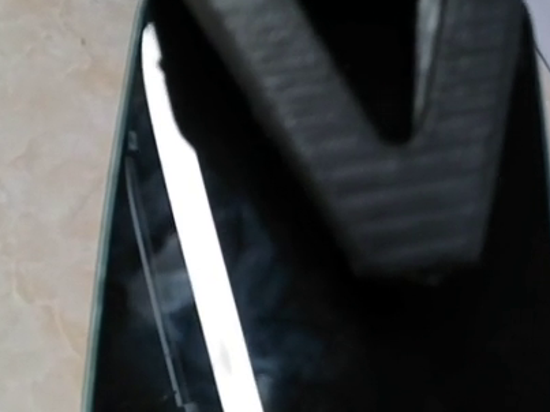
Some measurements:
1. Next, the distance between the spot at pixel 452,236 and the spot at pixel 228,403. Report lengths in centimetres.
It comes to 4.2cm.
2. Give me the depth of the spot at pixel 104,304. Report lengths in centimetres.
The depth is 10.5cm.
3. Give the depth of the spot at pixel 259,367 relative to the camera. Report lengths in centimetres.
Close to 10.2cm.
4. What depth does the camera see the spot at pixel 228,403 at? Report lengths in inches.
It's 4.0in away.
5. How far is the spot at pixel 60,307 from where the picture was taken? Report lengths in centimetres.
Around 28.3cm.
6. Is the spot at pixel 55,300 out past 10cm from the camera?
Yes
